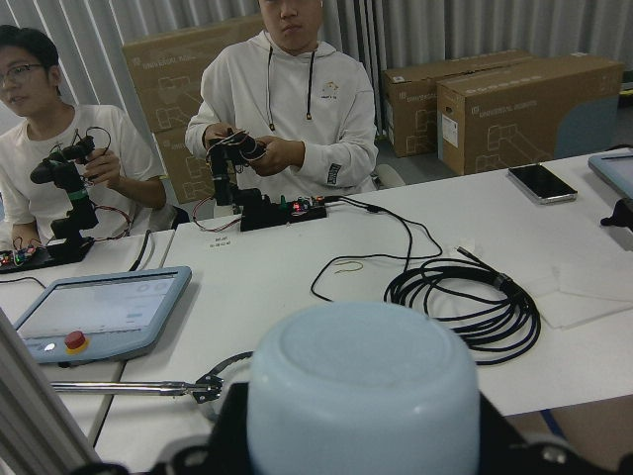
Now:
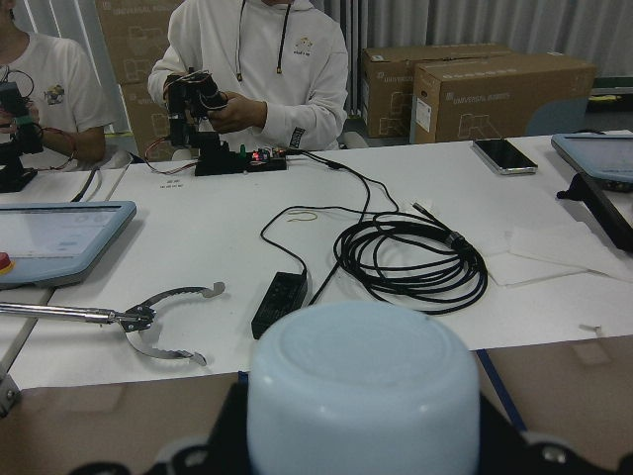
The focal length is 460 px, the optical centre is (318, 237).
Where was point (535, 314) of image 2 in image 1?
[593, 357]
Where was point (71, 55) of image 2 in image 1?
[115, 120]
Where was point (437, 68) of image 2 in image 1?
[460, 83]
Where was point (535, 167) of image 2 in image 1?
[575, 193]
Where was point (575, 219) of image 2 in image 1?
[623, 248]
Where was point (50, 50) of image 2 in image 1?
[95, 118]
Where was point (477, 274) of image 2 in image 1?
[529, 318]
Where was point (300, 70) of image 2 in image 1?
[329, 113]
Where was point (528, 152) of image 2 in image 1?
[566, 177]
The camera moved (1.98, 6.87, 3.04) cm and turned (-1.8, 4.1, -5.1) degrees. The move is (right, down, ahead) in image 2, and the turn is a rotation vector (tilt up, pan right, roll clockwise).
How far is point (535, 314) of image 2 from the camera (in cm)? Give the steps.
Match in image 1: (593, 357)
Lens distortion: small
With the camera's turn undone = (593, 357) rotated by (1.8, -4.1, 5.1) degrees = (538, 359)
Disparity in y = 359 - 314 = 45 px
Pixels from centre = 359 - 237 = 122 px
Depth = (focal length * move down - pixels from centre * move ahead) / disparity = (460 * 6.87 - 122 * 3.04) / 45 = (3160.2 - 370.88) / 45 = 2789.32 / 45 = 62.0 cm
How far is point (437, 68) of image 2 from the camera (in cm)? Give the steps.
Match in image 1: (460, 83)
Lens distortion: small
With the camera's turn undone = (460, 83) rotated by (1.8, -4.1, 5.1) degrees = (440, 82)
Disparity in y = 82 - 68 = 14 px
Pixels from centre = 82 - 237 = -155 px
Depth = (focal length * move down - pixels from centre * move ahead) / disparity = (460 * 6.87 - (-155) * 3.04) / 14 = (3160.2 - (-471.2)) / 14 = 3631.4 / 14 = 259.4 cm
